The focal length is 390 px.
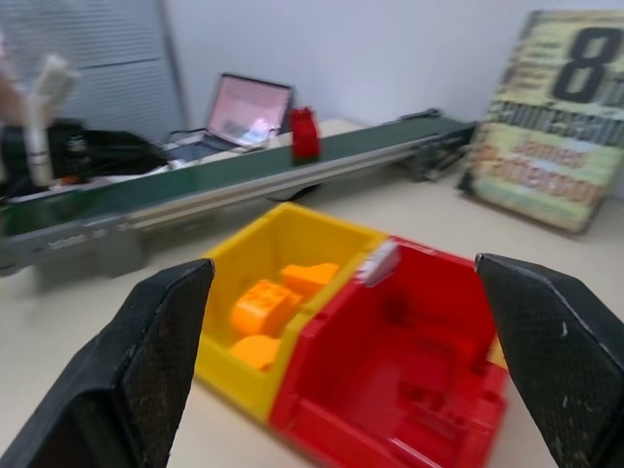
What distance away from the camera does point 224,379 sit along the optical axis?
255 mm

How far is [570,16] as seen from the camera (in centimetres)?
45.5

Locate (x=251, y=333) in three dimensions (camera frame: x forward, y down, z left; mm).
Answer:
(298, 77, 42)

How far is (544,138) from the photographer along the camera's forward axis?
1.566 ft

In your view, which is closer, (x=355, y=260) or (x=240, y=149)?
(x=355, y=260)

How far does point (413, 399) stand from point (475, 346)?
72 mm

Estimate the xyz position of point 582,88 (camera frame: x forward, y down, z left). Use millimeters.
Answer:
(448, -174, -328)

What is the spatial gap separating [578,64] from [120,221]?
54.9cm

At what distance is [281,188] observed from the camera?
477mm

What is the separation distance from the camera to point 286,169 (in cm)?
48.3

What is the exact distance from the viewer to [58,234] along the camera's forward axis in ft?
1.191

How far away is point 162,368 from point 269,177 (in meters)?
0.407

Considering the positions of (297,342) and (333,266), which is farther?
(333,266)

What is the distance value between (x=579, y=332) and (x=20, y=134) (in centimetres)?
42.3

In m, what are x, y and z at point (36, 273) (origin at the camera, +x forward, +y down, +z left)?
(0.419, 0.042, 0.295)

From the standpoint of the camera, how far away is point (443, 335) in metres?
0.320

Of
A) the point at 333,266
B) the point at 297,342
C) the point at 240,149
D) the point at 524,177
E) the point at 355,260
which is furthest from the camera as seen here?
the point at 240,149

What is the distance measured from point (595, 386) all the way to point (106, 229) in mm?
406

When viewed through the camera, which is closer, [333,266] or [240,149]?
[333,266]

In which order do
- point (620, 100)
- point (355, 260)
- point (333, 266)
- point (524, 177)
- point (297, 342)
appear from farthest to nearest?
point (524, 177)
point (620, 100)
point (333, 266)
point (355, 260)
point (297, 342)

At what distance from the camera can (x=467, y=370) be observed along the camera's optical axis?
11.49 inches

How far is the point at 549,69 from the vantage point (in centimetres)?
47.2

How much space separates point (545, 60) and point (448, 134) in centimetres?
15.4
